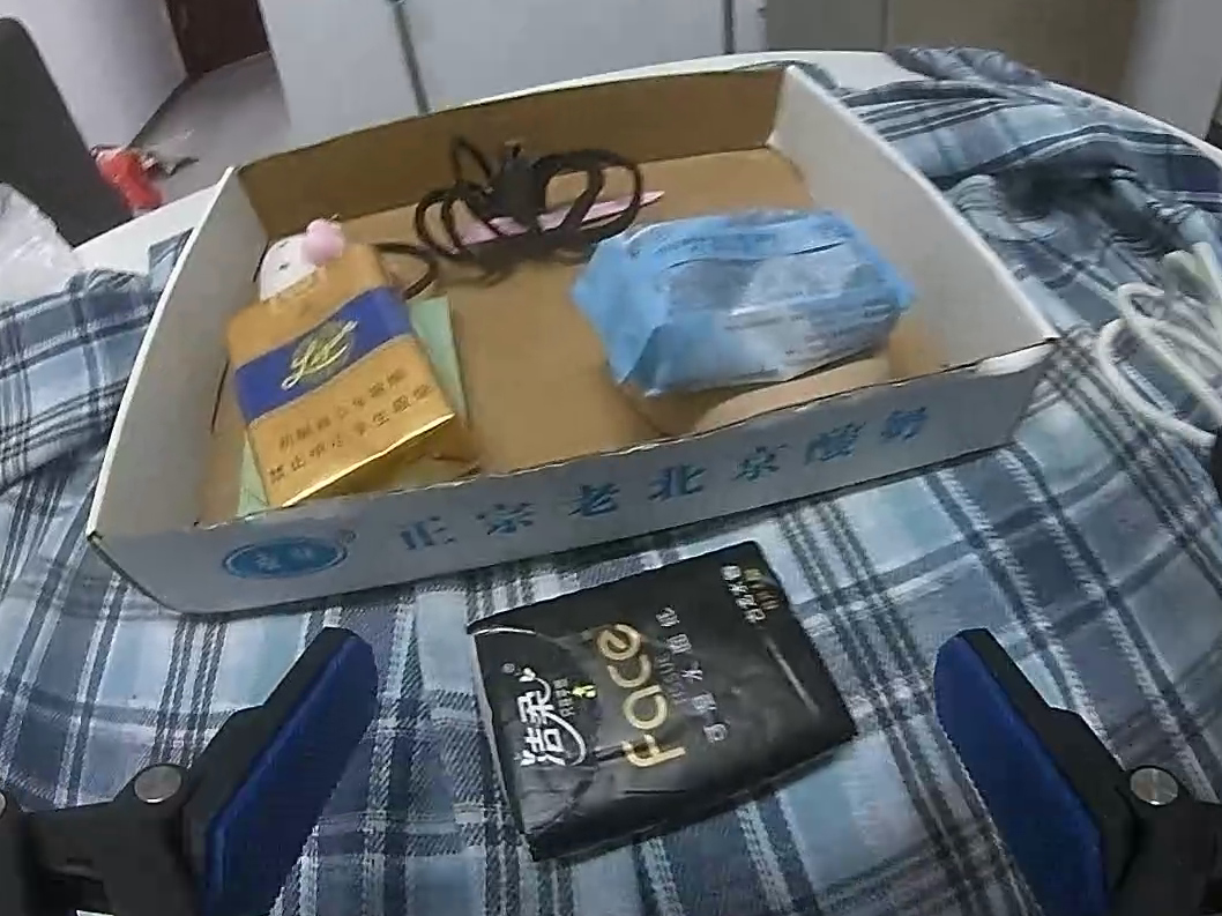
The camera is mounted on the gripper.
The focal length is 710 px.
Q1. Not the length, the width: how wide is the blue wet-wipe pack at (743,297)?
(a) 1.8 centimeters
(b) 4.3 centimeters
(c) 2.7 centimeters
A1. (b)

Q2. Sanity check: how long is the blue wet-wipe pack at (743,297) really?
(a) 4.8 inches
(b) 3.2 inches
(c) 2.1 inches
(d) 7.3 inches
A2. (b)

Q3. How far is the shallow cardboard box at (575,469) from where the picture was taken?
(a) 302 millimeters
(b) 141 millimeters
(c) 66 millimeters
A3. (b)

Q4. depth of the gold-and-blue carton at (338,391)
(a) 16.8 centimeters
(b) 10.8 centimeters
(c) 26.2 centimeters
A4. (a)

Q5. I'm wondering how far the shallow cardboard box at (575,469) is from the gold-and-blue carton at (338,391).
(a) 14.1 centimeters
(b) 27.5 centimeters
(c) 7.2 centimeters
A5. (c)

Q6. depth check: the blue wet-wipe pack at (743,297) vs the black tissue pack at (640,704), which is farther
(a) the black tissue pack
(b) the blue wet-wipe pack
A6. (b)

